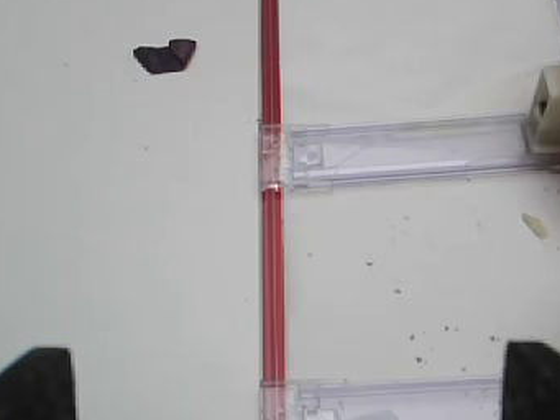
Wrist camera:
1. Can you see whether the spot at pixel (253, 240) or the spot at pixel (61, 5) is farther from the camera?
spot at pixel (61, 5)
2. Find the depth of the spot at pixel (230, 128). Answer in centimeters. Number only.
42
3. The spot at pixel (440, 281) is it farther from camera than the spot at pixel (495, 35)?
no
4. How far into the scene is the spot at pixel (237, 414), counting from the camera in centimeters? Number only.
34
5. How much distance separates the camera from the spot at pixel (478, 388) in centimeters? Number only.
33
